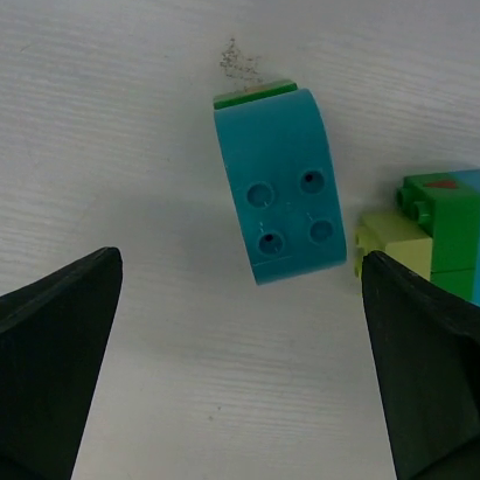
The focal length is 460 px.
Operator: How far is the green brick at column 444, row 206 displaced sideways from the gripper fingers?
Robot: right 7.7 cm
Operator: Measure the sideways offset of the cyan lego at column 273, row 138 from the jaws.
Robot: right 1.1 cm
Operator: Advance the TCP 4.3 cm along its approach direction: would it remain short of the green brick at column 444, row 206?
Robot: no
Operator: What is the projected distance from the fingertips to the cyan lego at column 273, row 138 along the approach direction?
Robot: 1.9 cm
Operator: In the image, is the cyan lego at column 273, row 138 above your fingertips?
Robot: yes
